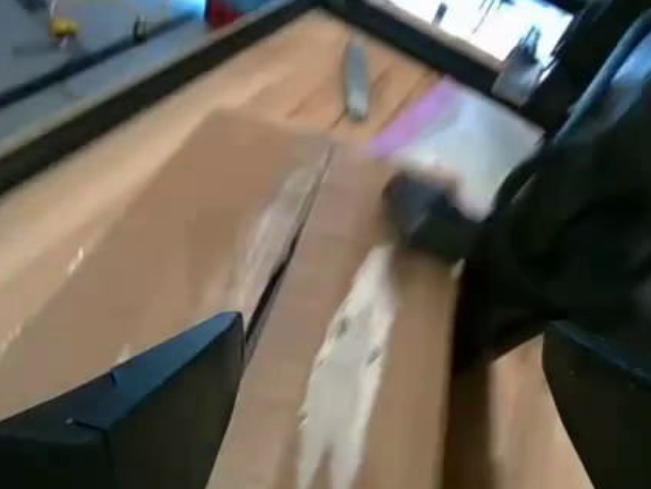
Tell me if the surface at (64, 259) is beyond 20 cm from the camera. True or false?
True.
Straight-line distance, the surface at (133, 106) to the surface at (606, 5)? Tell me briefly.
Going straight from the surface at (133, 106) to the surface at (606, 5) covers 51.0 cm.
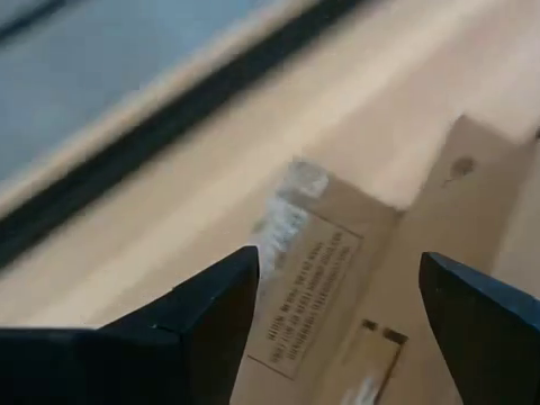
Tell me if the surface at (219, 176) is beyond 10 cm from the camera. True or false?
True.
Straight-line distance, the surface at (128, 209) to the surface at (15, 89)? Tell me briefly.
Going straight from the surface at (128, 209) to the surface at (15, 89) covers 76.3 cm.
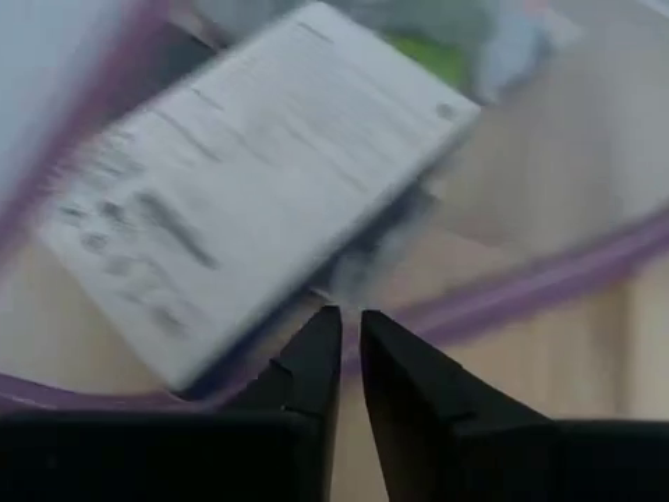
Tell me if the surface at (285, 354) is beyond 5 cm from the camera. True or false?
True.
Straight-line distance, the surface at (481, 216) to the surface at (11, 382)? Tell me briefly.
Going straight from the surface at (481, 216) to the surface at (11, 382) covers 17.5 cm.
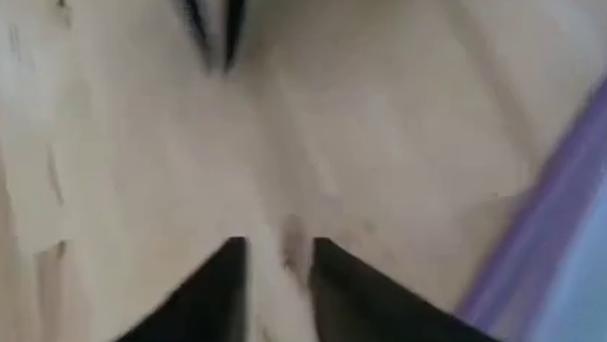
Tell me if the surface at (233, 310) is beyond 17 cm from the camera. True or false?
False.
Straight-line distance, the surface at (572, 283) to the surface at (439, 239)? Tell me briefly.
Going straight from the surface at (572, 283) to the surface at (439, 239) covers 5.7 cm.
